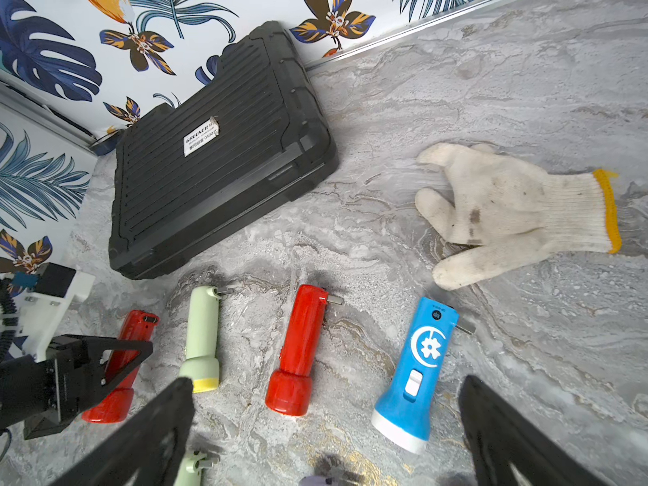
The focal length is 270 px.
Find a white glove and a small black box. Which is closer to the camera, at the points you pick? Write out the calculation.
White glove: pixel (528, 213), depth: about 26.2 cm
Small black box: pixel (217, 159), depth: about 37.8 cm
Depths: 26.2 < 37.8
Answer: white glove
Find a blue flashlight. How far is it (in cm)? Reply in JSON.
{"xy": [401, 412], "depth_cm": 22.9}
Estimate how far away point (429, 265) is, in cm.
30.1
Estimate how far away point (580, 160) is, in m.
0.278
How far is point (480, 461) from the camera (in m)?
0.084
